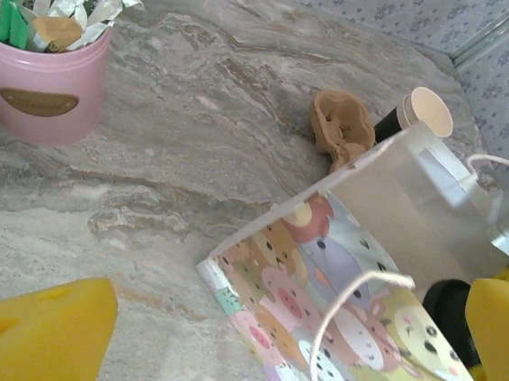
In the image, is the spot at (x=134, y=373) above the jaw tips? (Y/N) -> N.
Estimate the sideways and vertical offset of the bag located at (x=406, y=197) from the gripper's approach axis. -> 10.1 cm to the right, then 8.6 cm down.
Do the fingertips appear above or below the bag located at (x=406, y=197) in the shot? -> Below.
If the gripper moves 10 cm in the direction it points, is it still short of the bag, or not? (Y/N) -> Y.
